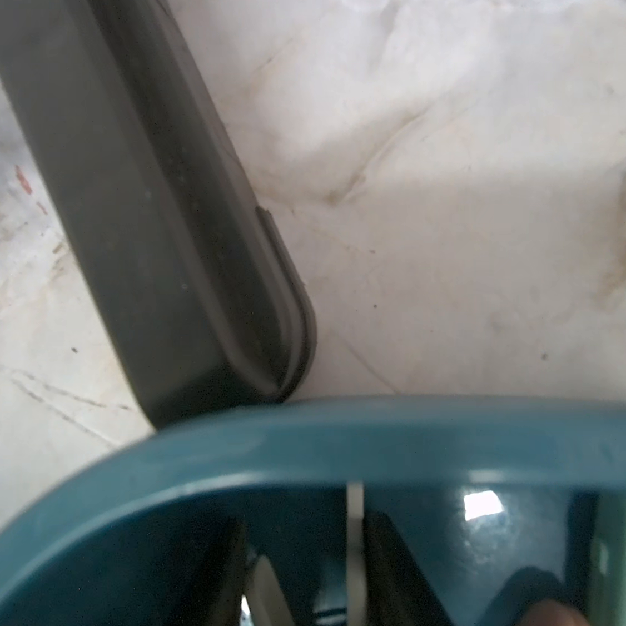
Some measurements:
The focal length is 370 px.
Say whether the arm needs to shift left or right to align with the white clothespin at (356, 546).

Right!

